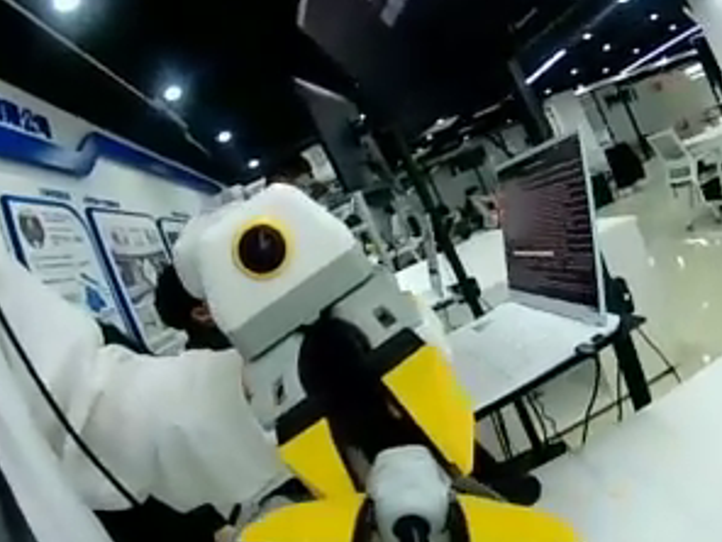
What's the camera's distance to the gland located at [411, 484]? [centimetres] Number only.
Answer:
11.1
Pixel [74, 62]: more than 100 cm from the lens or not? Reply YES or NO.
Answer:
YES
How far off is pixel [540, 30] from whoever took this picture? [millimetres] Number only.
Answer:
503
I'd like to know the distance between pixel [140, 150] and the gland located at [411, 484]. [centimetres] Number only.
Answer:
391.6
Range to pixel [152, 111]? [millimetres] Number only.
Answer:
3516
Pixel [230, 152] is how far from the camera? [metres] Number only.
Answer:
4.852
